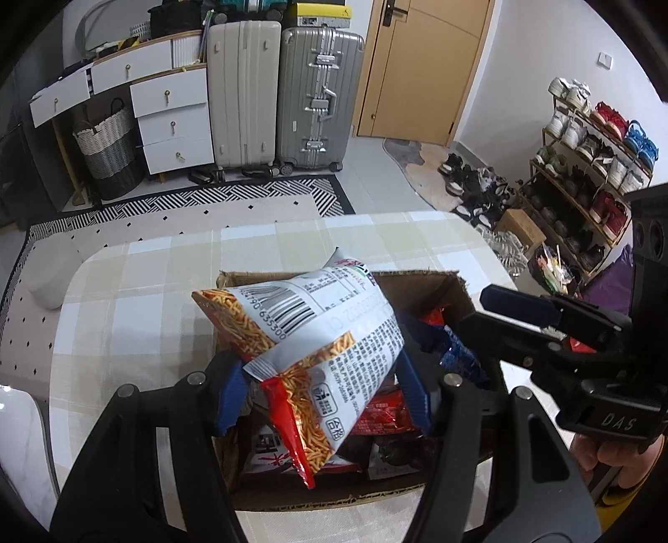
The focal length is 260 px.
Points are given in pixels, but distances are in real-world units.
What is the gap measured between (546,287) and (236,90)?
5.538ft

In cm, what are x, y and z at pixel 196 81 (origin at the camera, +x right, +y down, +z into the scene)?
(-65.2, -90.4, 92.3)

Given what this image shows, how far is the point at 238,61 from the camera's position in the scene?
0.936 m

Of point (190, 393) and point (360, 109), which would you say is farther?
point (360, 109)

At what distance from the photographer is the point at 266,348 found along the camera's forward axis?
0.278ft

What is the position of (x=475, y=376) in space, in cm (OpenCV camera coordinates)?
(11.4, 8.8, 16.3)

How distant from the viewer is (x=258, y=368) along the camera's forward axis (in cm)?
8.5

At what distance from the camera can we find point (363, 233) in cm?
37.6

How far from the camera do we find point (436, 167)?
200.6 cm

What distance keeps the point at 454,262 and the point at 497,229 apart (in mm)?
1365

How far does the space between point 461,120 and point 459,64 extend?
672 millimetres

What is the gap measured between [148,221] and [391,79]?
2.123 m

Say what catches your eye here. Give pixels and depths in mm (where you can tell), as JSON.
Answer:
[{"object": "open cardboard box", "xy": [418, 275], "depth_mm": 196}, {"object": "checked cloth", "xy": [146, 313], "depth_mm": 257}, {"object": "shoe rack", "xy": [585, 176]}, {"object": "grey stool", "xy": [54, 272]}]

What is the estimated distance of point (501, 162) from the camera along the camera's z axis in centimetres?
188.7

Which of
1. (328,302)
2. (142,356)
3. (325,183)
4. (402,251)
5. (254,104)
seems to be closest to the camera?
(328,302)

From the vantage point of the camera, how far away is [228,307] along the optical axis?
8.7 centimetres

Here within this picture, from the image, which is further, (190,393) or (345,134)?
(345,134)

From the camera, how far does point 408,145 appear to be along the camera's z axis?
2224 millimetres
